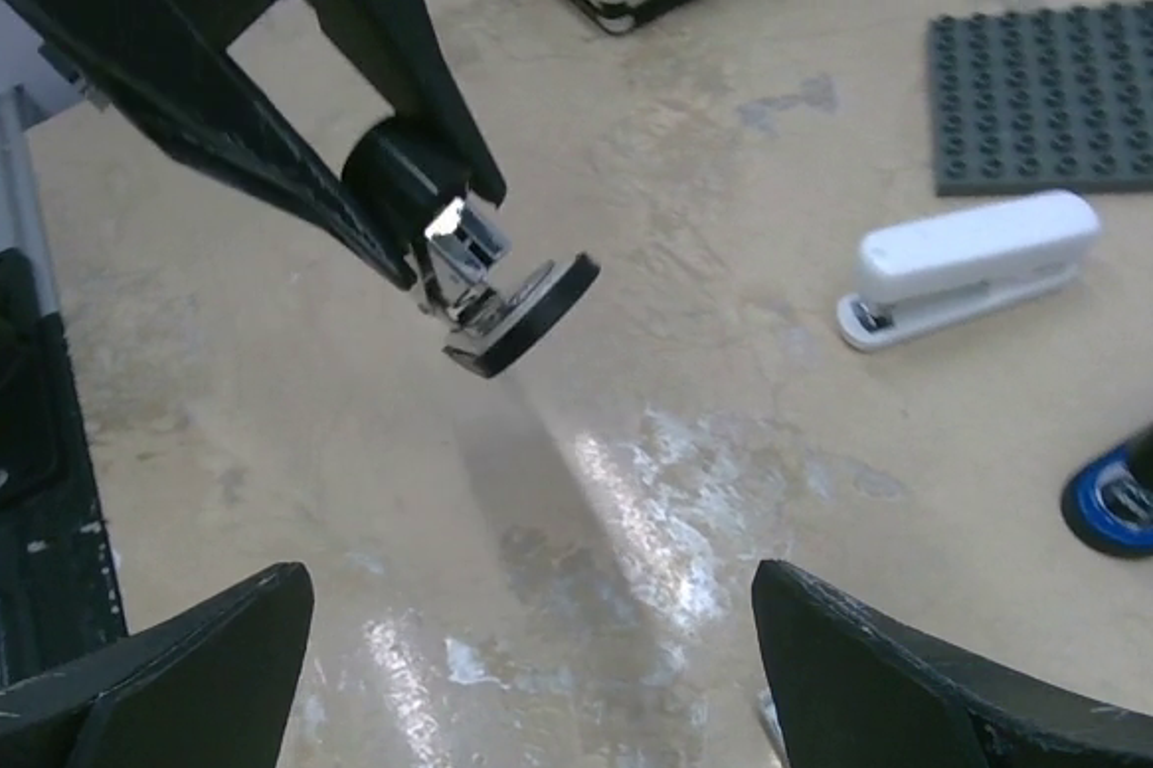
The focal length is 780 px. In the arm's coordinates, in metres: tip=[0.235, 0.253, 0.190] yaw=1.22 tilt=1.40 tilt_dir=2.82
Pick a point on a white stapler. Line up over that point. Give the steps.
White stapler: pixel (936, 274)
Going straight down, the gripper lands at: (627, 756)
Offset right in the image: about 0.143 m
Offset up in the image: about 0.174 m
Image right, in the arm's axes = (cos(yaw), sin(yaw)) = (cos(1.22), sin(1.22)) = (0.344, 0.939)
Image up, in the arm's axes = (-sin(yaw), cos(yaw)) = (-0.939, 0.344)
Move = offset right * image right + offset up * image up = 0.143 * (0.344, 0.939) + 0.174 * (-0.939, 0.344) = (-0.114, 0.194) m
New position = tip + move = (0.235, 0.253) + (-0.114, 0.194) = (0.121, 0.447) m
Length of the move = sqrt((-0.114)^2 + 0.194^2) = 0.225 m
Lined up to begin with (within 0.02 m)? 0.225 >= 0.02, so no
